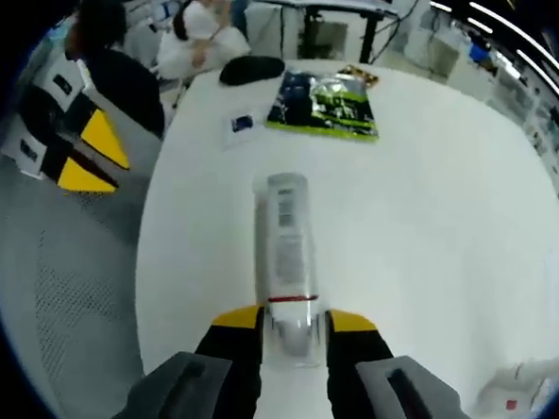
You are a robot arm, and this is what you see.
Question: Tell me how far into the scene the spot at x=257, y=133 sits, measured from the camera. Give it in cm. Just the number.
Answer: 19.4

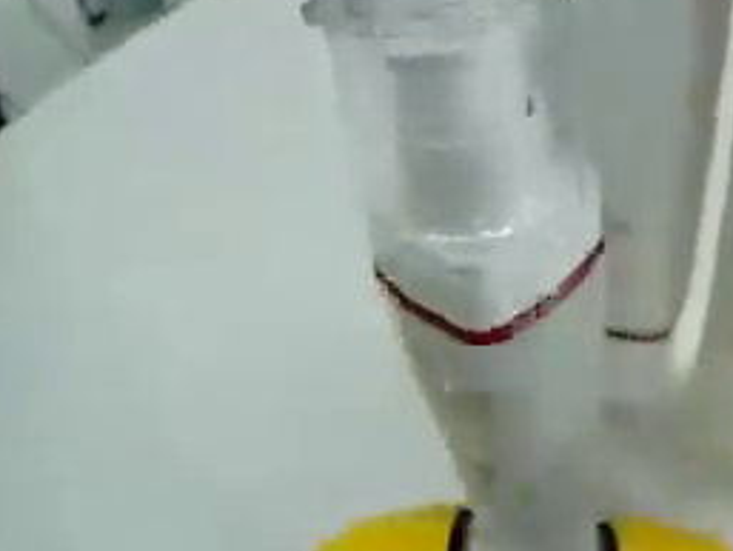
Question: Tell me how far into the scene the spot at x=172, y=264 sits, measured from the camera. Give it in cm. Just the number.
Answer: 25.0

